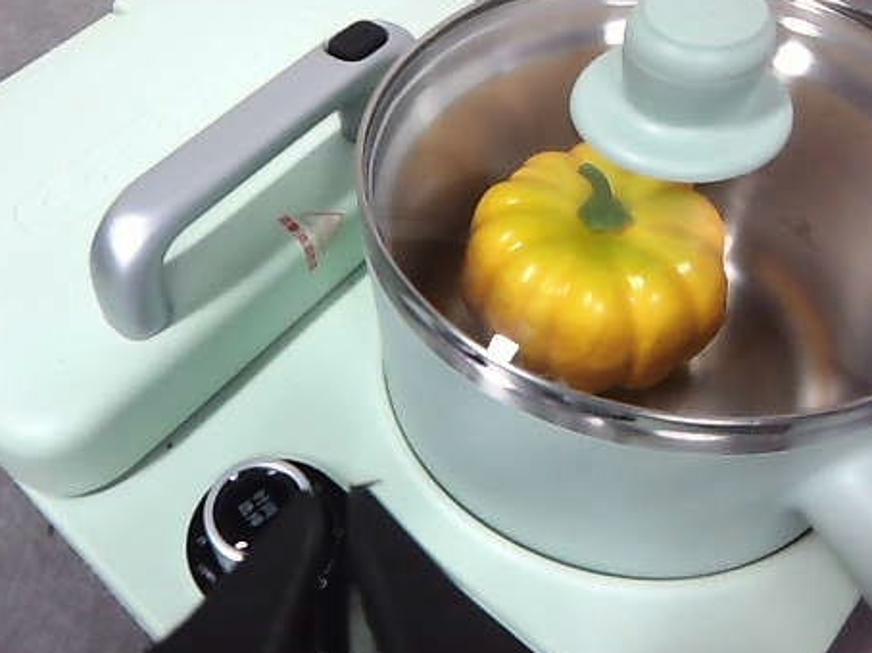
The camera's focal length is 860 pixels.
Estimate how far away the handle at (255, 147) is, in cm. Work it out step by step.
Actual size ~ 13.2 cm
Opposite edges: (100, 302), (380, 23)
Size in pixels = sqrt((380 - 100)**2 + (302 - 23)**2) = 395 px
Depth = focal length * actual size / size in pixels = 860 * 13.2 / 395 = 28.7 cm
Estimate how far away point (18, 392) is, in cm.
27.1
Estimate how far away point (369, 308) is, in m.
0.314
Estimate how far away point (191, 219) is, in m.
0.263
